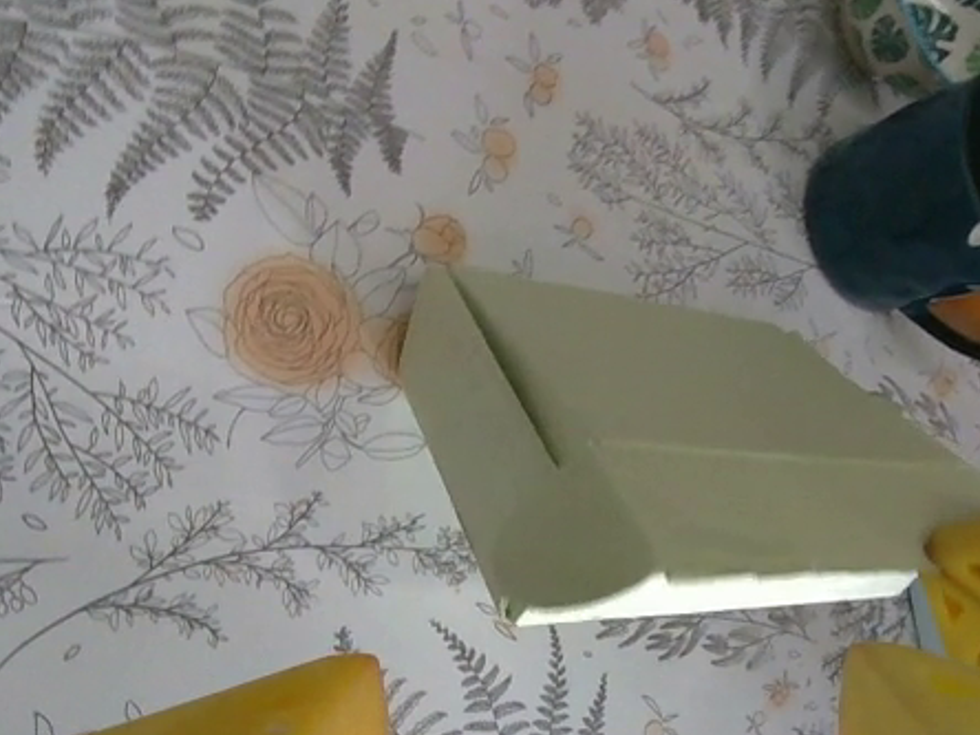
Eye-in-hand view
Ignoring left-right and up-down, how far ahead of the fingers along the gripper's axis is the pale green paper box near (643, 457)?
Estimated 89 millimeters.

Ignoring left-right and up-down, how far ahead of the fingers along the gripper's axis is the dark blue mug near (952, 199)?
Estimated 256 millimeters.

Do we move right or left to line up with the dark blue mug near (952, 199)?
Right, that's it.

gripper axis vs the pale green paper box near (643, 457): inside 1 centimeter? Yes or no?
No

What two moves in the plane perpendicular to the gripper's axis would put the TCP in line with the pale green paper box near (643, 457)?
It's 7 millimeters to the right and 25 millimeters down.

